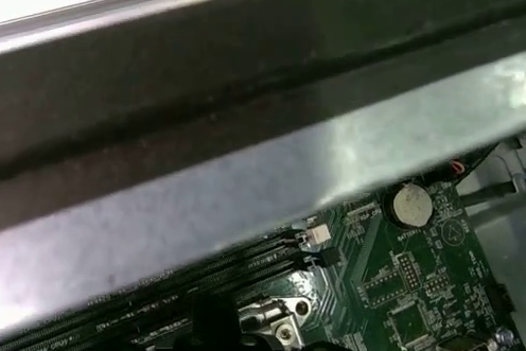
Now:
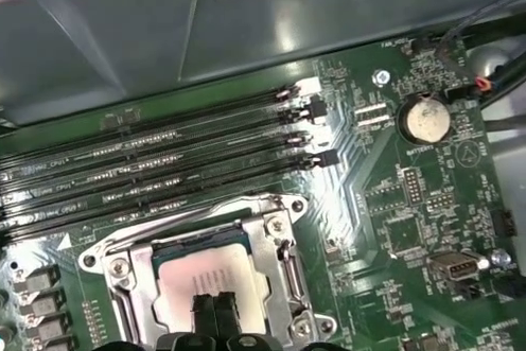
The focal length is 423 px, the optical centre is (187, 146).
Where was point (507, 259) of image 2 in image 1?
[510, 336]
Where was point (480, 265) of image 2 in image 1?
[490, 348]
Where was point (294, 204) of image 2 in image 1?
[298, 306]
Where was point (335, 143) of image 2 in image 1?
[331, 240]
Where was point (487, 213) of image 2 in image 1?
[482, 290]
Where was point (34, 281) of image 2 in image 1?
out of view
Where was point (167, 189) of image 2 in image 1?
[166, 307]
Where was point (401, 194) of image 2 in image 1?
[399, 281]
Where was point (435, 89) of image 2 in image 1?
[414, 175]
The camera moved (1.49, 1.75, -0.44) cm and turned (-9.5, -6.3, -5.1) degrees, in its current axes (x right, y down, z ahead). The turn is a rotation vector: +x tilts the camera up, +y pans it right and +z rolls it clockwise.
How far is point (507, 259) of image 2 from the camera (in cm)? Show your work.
Same point in image 1: (510, 336)
Lens distortion: small
With the camera's turn undone = (510, 336) rotated by (9.5, 6.3, 5.1) degrees = (549, 300)
Shift in x = 549 - 507 = 42 px
Pixels from centre = 549 - 187 = 362 px
Depth = (focal length * move right - pixels from centre * move ahead) / shift = (423 * 1.49 - 362 * (-0.44)) / 42 = (630.27 - (-159.28)) / 42 = 789.55 / 42 = 18.8 cm
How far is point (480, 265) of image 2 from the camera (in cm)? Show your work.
Same point in image 1: (490, 348)
Lens distortion: small
With the camera's turn undone = (490, 348) rotated by (9.5, 6.3, 5.1) degrees = (524, 308)
Shift in x = 524 - 480 = 44 px
Pixels from centre = 524 - 187 = 337 px
Depth = (focal length * move right - pixels from centre * move ahead) / shift = (423 * 1.49 - 337 * (-0.44)) / 44 = (630.27 - (-148.28)) / 44 = 778.55 / 44 = 17.7 cm
